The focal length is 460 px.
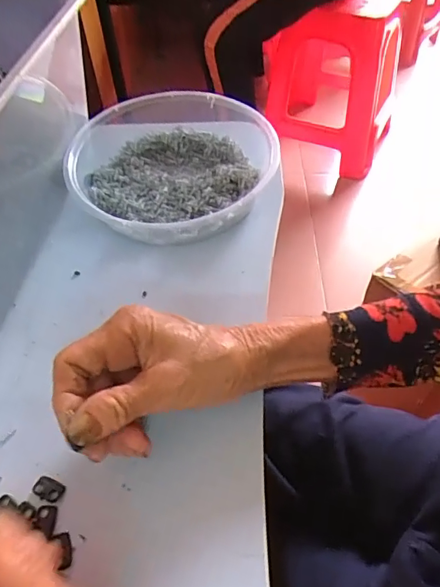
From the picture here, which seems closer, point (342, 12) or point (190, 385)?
point (190, 385)

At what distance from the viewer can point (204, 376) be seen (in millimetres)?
255

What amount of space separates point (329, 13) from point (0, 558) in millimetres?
1464

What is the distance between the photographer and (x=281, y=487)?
413 mm

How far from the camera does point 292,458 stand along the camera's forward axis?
0.419 metres

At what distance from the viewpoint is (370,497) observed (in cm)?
39.8

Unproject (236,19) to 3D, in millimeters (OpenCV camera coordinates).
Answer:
(50, -813, 1364)

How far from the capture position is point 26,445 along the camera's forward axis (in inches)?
11.60

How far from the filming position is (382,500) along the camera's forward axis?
1.296 ft

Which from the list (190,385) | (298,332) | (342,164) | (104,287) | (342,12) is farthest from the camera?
(342,164)

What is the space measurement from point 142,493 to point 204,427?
53 millimetres

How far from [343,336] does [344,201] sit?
1409 millimetres

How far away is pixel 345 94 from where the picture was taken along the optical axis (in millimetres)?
1809

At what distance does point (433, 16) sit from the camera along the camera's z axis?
2123 mm

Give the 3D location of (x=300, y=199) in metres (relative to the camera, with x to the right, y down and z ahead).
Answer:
(0.268, -0.313, 1.536)

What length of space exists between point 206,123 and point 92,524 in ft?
1.228

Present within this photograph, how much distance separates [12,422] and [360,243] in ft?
4.750

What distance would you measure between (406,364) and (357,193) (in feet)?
4.661

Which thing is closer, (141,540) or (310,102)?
(141,540)

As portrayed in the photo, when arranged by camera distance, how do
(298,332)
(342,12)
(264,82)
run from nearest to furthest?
(298,332), (342,12), (264,82)

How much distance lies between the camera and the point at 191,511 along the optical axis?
267mm

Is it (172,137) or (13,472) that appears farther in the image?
(172,137)

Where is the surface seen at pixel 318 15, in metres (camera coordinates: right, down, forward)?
(0.278, -0.784, 1.299)
